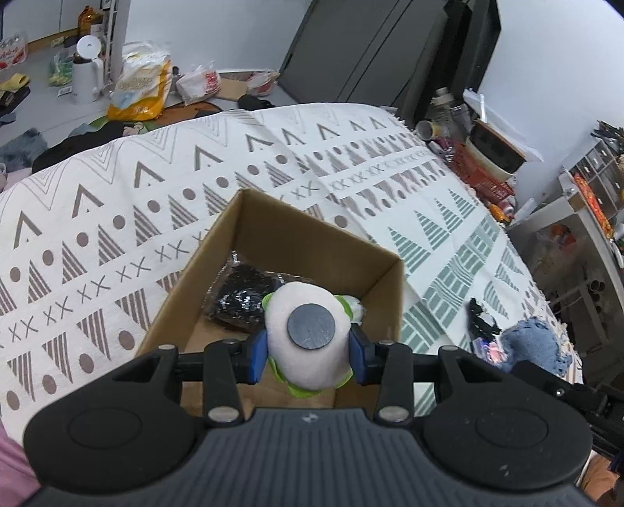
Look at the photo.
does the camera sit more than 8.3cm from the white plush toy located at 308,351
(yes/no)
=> Yes.
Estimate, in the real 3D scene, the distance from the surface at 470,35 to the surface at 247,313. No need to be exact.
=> 80cm.
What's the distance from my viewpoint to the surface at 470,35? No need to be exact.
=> 48cm.
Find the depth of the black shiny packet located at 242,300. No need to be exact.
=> 23cm.
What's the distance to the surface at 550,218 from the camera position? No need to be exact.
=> 53cm.
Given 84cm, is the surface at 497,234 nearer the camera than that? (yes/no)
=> Yes.
